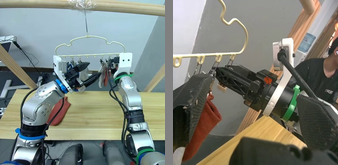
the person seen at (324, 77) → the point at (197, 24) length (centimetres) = 94
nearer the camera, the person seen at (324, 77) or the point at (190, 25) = point at (190, 25)
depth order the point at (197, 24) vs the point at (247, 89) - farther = point at (197, 24)
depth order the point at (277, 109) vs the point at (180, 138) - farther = point at (277, 109)
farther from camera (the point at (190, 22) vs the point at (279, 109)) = point at (190, 22)
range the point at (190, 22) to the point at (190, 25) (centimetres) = 2
